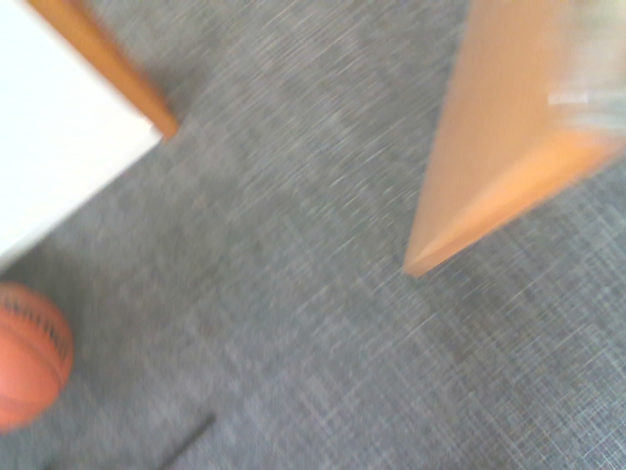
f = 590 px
Tell me how far into the scene the basketball at x=31, y=357 sits, measured from the camera.
[a] 0.968 meters [b] 0.529 meters
Answer:
[a]
How far from the camera would you say the spot at pixel x=219, y=214 is?
[a] 2.214 meters [b] 1.129 meters [c] 4.341 meters [d] 8.514 meters
Answer:
[b]
How far away does the spot at pixel x=358, y=81 sit from the point where this was shot?
[a] 1.138 meters [b] 0.578 meters
Answer:
[a]
